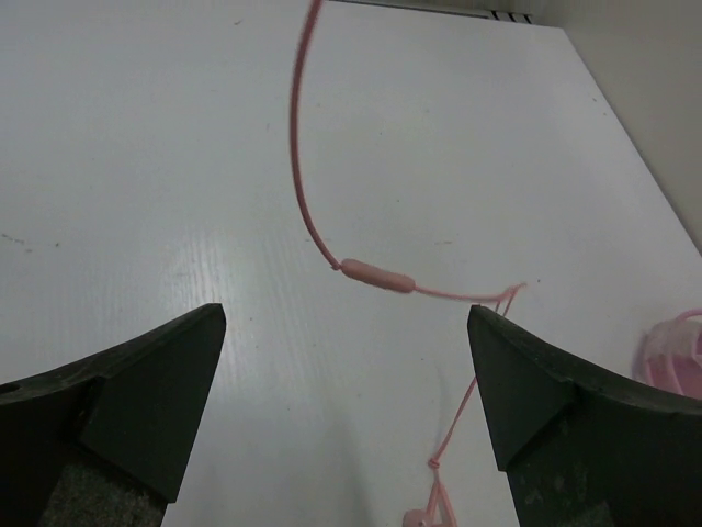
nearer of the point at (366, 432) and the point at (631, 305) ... The point at (366, 432).
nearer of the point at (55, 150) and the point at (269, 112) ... The point at (55, 150).
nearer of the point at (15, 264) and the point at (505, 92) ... The point at (15, 264).
